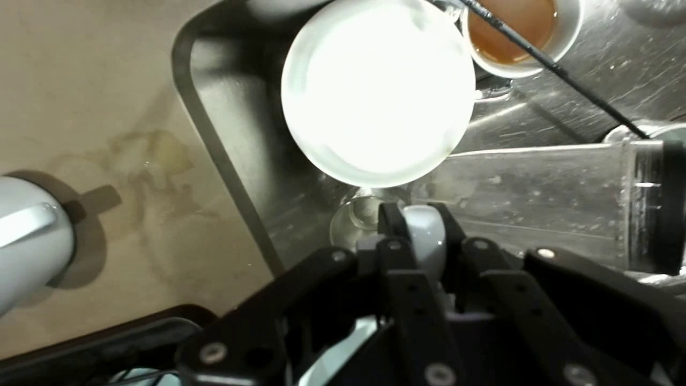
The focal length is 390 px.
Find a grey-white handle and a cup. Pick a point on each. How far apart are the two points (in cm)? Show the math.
Grey-white handle: pixel (32, 219), depth ~ 22.2 cm
Cup: pixel (517, 70), depth ~ 31.9 cm
Gap in the image plane ~ 33.6 cm
Depth gap = 31.9 - 22.2 = 9.7 cm
Total distance = sqrt(gap in the image plane**2 + depth gap**2) = sqrt(33.6**2 + 9.7**2) = 35.0 cm
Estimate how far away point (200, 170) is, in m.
0.25
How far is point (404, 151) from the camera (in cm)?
34.6
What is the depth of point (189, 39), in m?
0.24
